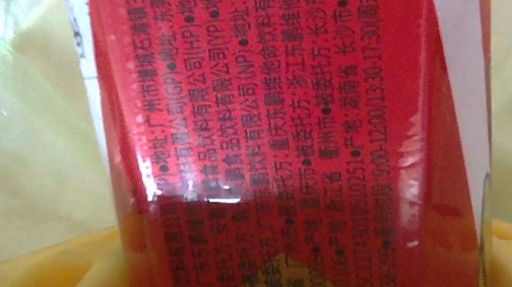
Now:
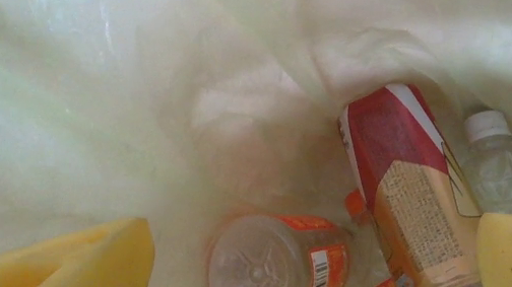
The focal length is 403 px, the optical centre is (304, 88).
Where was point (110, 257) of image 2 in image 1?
on the gripper
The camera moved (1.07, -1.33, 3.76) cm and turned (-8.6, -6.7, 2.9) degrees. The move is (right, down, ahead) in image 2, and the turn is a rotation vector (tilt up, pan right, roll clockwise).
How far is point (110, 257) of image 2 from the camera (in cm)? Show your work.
In image 1: it moves with the camera, so can't triangulate
Depth ≈ 7.5 cm
